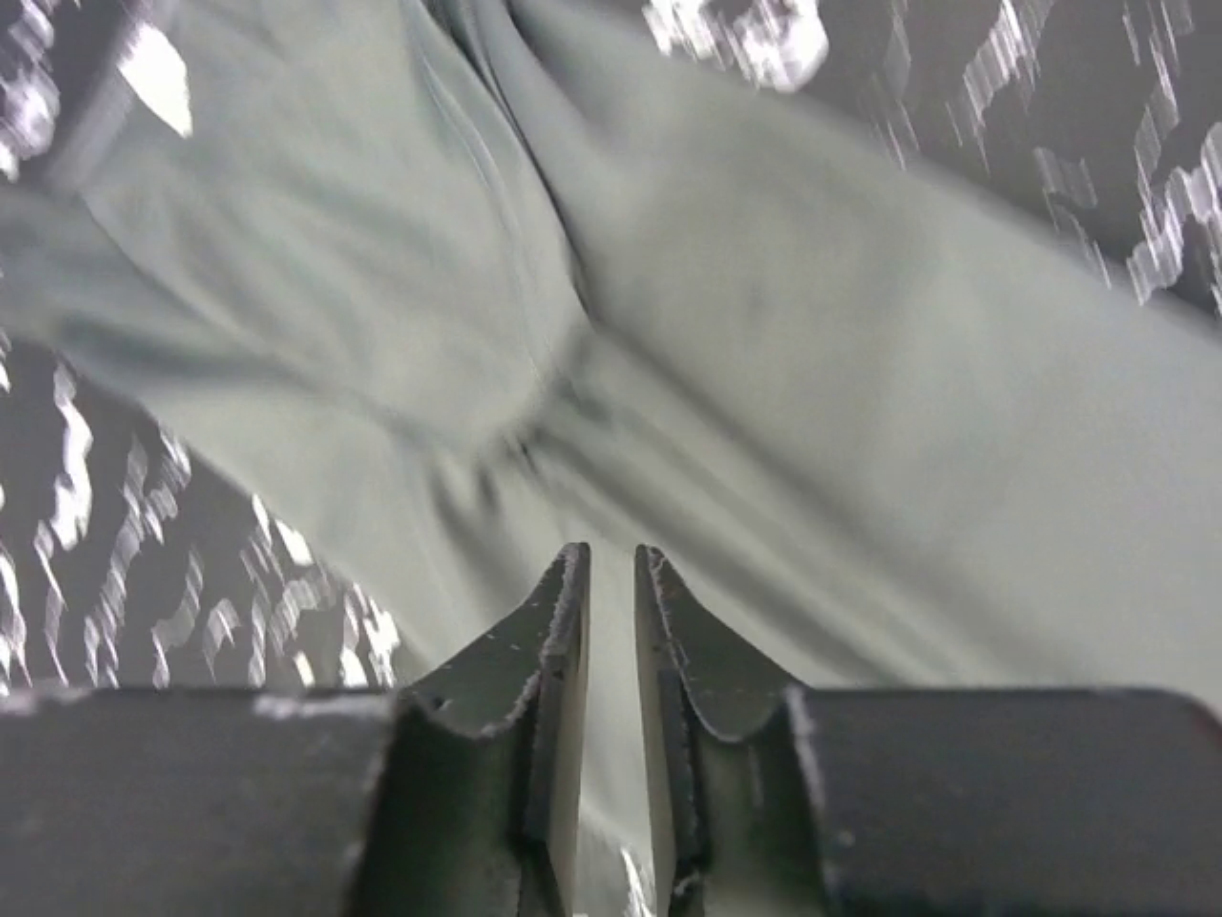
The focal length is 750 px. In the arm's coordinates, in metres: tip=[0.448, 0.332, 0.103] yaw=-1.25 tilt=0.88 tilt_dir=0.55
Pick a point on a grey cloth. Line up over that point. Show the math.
Grey cloth: pixel (489, 281)
Going straight down, the gripper lands at: (688, 521)
Offset right in the picture ≈ -0.065 m
Offset up in the picture ≈ 0.078 m
Picture right, in the arm's axes = (cos(yaw), sin(yaw)) = (cos(-1.25), sin(-1.25)) = (0.315, -0.949)
Picture up, in the arm's axes = (-sin(yaw), cos(yaw)) = (0.949, 0.315)
Move = offset right × picture right + offset up × picture up = -0.065 × (0.315, -0.949) + 0.078 × (0.949, 0.315) = (0.054, 0.086) m
Target = tip + move = (0.448, 0.332) + (0.054, 0.086) = (0.502, 0.418) m
Distance to move = √(0.054² + 0.086²) = 0.102 m
Lined up already (within 0.02 m)? 0.102 ≥ 0.02, so no
